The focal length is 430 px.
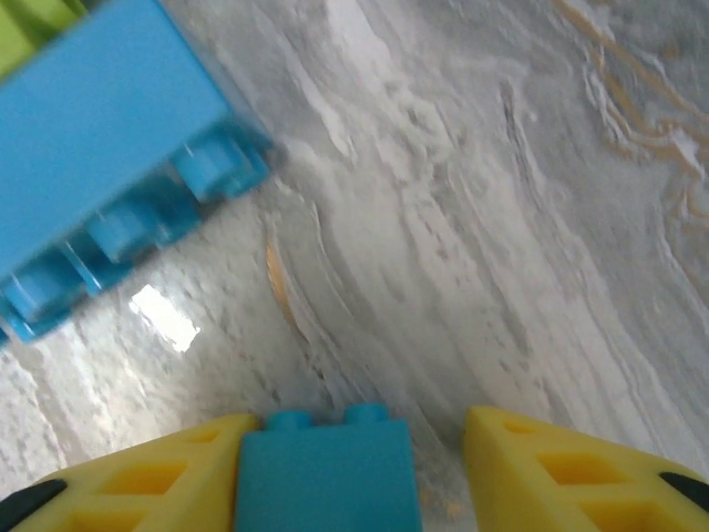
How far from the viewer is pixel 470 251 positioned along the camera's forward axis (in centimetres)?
8.9

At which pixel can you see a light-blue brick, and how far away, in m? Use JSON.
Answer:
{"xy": [320, 477], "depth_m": 0.074}

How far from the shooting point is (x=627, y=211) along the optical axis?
0.088 m

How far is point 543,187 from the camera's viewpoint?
3.42 inches

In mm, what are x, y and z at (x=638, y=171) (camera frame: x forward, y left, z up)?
(87, -57, 19)

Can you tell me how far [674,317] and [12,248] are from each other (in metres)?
0.119

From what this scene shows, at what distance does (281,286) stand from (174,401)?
3.5 cm

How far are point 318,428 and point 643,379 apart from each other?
0.232 feet

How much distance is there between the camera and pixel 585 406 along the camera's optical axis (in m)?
0.094

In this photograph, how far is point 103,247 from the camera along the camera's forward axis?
61mm

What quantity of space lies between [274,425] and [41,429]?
53 mm

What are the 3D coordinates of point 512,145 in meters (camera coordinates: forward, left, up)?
(0.086, -0.031, 0.024)

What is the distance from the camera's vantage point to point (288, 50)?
0.083m

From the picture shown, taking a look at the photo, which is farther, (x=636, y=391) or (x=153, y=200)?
(x=636, y=391)

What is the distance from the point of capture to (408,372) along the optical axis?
0.092 meters

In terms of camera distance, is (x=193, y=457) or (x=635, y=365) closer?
(x=193, y=457)

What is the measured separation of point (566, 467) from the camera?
71 millimetres
